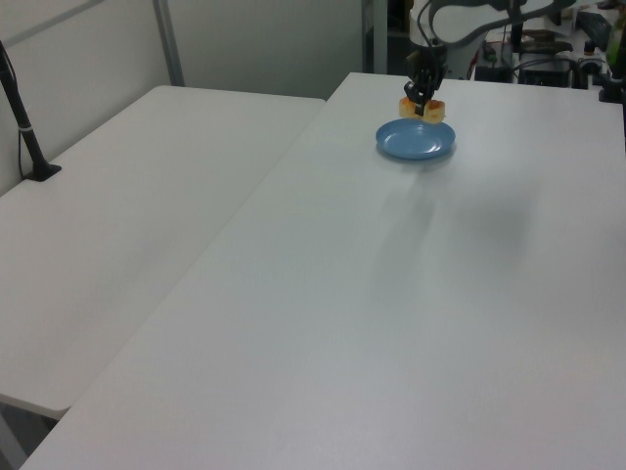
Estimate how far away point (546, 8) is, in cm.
97.8
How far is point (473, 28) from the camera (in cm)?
105.0
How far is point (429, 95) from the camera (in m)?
1.352
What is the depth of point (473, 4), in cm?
102.8
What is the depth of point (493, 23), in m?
1.029
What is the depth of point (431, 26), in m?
1.087
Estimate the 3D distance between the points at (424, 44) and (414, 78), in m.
0.088
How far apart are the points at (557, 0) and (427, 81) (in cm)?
36.5
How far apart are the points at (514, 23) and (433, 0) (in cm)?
19.4
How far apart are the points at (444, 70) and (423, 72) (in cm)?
8.9
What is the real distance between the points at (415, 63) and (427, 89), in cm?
7.4
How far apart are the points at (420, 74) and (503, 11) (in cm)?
28.5
